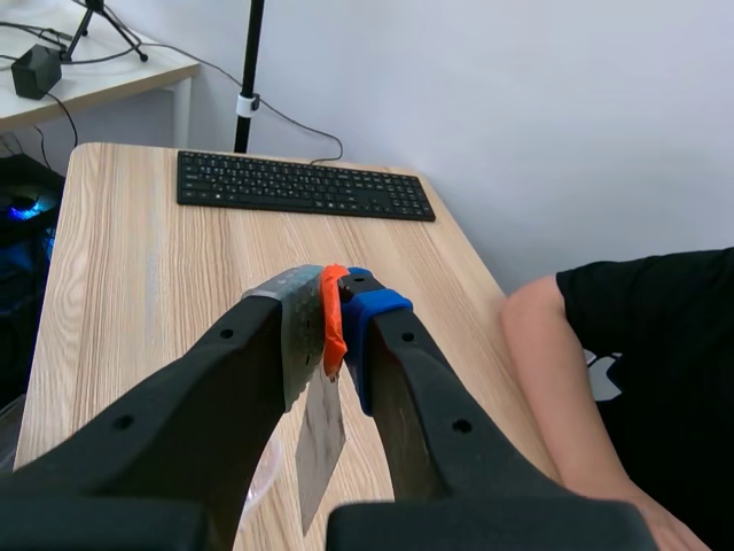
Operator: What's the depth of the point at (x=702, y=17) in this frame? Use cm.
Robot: 58.0cm
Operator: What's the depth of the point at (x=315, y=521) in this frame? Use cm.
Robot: 38.8cm
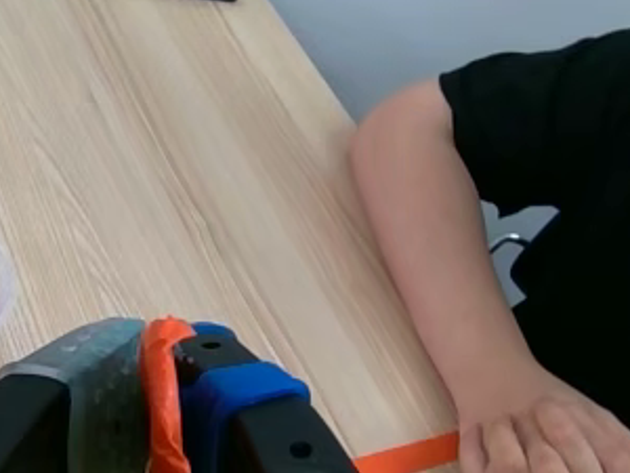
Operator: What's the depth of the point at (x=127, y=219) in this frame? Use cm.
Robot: 56.1cm
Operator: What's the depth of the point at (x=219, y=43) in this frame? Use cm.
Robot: 77.3cm
